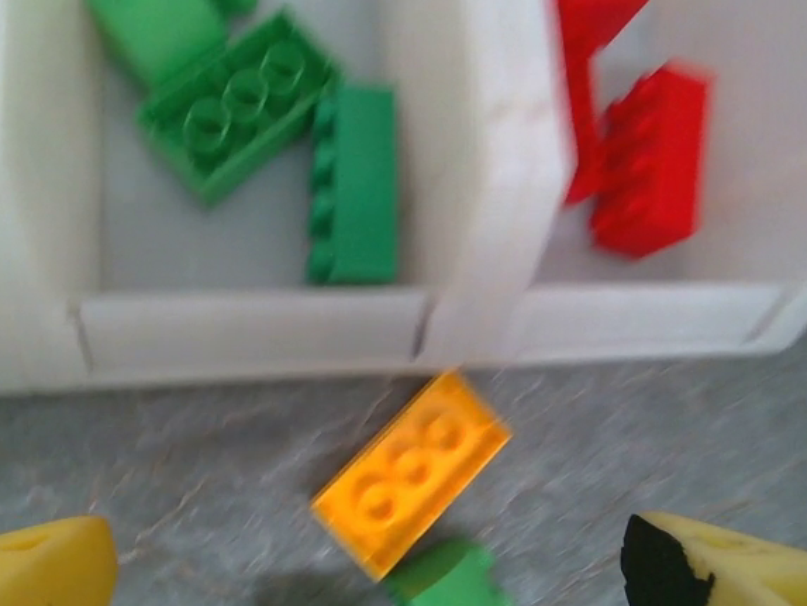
[INFO] grip width for the orange lego located at (x=383, y=501) (cm): 3
[INFO] the red lego located at (x=647, y=210) z-depth (cm): 19
[INFO] Euclidean distance the red lego located at (x=647, y=210) to the green brick located at (x=240, y=104) (cm): 14
[INFO] viewer distance to the orange lego located at (x=383, y=501) (cm): 18
[INFO] distance the green lego located at (x=355, y=158) to the orange lego located at (x=383, y=501) (cm): 11
